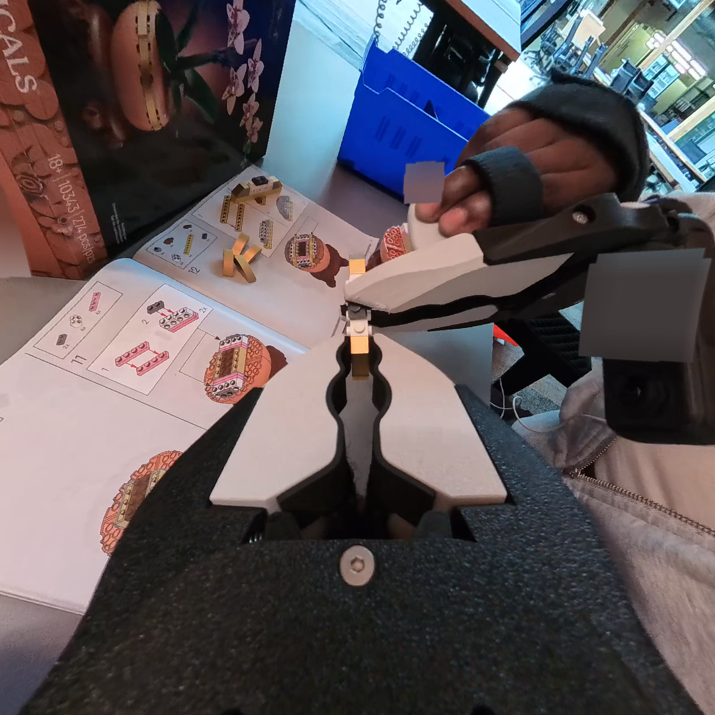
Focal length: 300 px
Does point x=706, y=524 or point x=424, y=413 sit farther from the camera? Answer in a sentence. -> Point x=706, y=524 is deeper.
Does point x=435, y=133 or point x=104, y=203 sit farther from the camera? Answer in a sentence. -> Point x=435, y=133 is deeper.
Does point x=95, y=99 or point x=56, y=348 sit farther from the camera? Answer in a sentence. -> Point x=56, y=348 is deeper.
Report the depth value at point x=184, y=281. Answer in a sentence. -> It's roughly 0.245 metres from the lens.
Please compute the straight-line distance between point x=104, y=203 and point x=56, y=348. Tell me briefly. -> About 0.098 metres apart.
